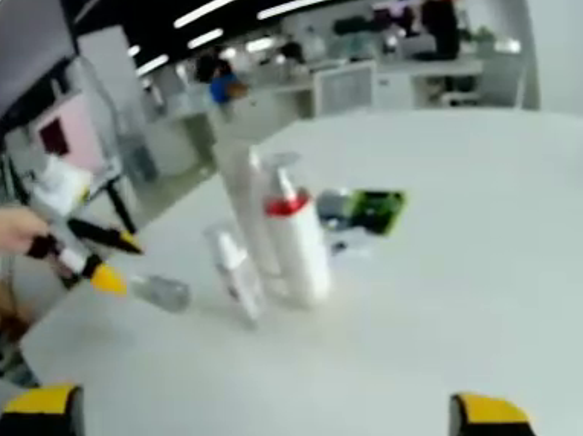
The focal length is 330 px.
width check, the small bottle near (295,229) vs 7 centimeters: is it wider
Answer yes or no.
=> no
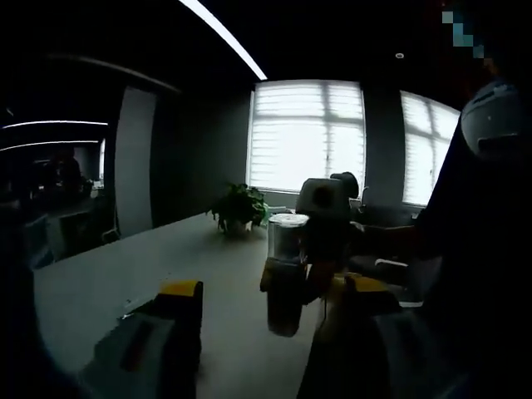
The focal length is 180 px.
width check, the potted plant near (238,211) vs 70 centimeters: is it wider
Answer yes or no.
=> no
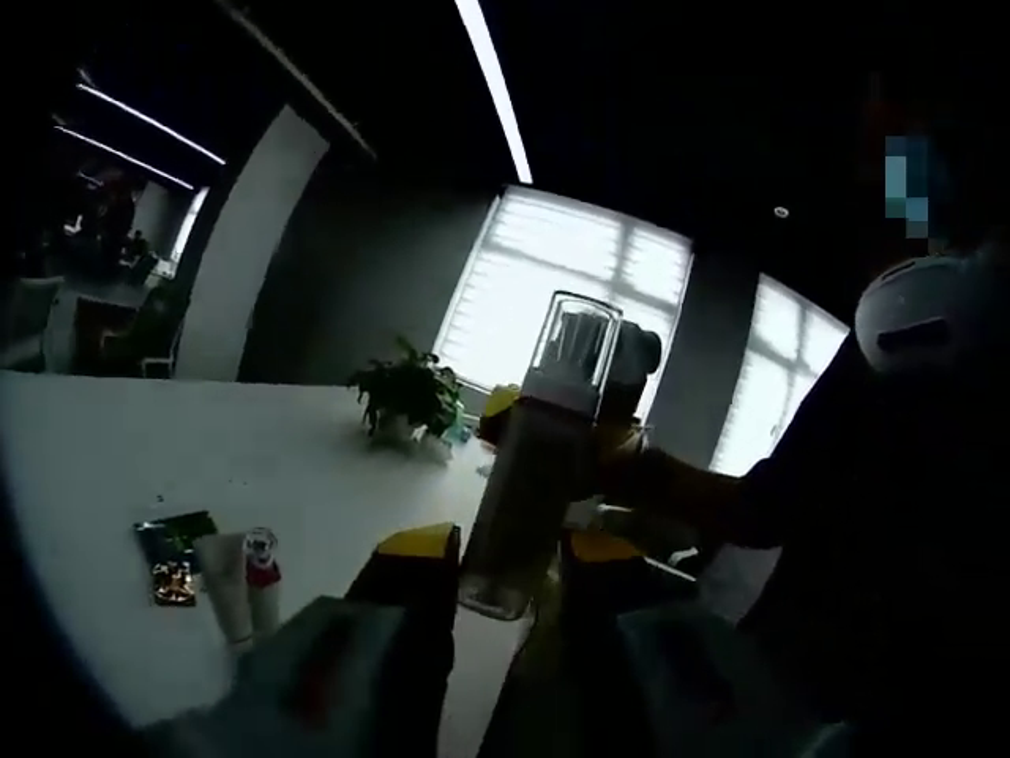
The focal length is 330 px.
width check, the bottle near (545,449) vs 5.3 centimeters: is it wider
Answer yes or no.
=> no
